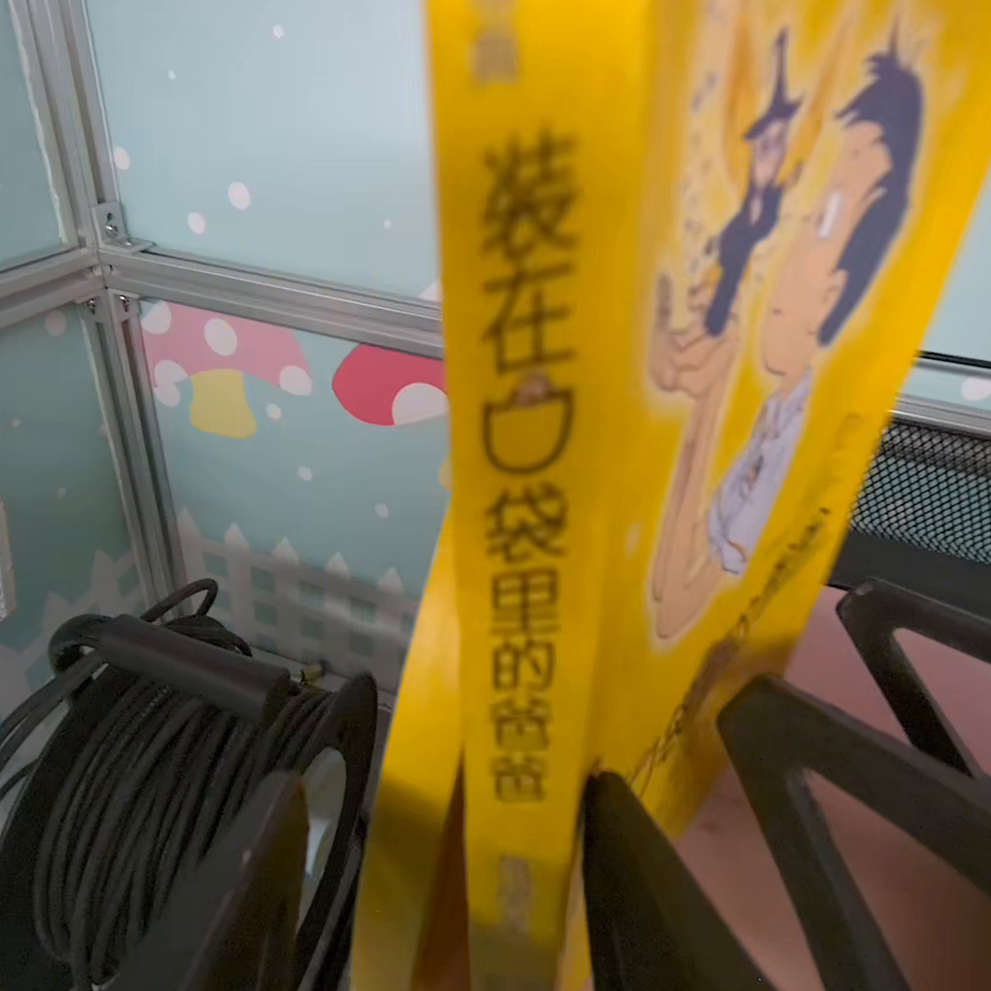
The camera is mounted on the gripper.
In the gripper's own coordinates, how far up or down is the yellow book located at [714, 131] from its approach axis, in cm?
up: 9.0
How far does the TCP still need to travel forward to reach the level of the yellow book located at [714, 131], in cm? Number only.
0.8
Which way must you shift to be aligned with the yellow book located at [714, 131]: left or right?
right
